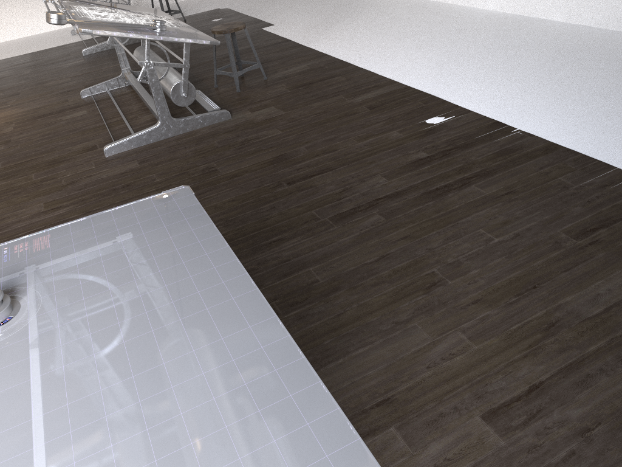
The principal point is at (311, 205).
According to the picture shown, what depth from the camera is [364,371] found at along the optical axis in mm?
1881

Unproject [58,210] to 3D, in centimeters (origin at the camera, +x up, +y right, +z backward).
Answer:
(-3, -154, -329)

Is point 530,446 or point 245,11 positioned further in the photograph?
point 245,11

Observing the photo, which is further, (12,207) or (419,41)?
(419,41)

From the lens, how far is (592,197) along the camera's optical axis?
2.59 m

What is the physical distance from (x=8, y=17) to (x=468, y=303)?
30.1ft

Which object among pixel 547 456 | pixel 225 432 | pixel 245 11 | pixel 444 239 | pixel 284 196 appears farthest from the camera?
pixel 245 11

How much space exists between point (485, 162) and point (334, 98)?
1576mm

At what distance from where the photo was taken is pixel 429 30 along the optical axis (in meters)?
5.59

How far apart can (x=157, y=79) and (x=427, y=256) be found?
2.44 metres

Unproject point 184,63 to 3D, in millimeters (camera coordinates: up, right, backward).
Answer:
(1037, -927, -3938)

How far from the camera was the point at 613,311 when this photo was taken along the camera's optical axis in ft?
6.41

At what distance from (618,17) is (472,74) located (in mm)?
1533

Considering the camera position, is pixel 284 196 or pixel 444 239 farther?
pixel 284 196

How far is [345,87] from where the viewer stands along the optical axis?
4459 mm

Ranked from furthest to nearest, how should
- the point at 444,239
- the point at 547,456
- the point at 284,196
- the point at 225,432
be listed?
the point at 284,196 > the point at 444,239 > the point at 547,456 > the point at 225,432

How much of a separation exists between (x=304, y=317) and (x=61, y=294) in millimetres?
1123

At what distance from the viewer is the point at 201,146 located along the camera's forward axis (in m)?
3.82

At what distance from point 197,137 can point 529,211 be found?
7.91ft

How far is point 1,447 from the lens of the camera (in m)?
0.86

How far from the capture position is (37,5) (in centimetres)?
875

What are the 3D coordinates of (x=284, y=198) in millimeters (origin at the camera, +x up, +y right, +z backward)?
(38, -148, -3012)

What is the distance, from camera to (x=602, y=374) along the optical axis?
1.73m
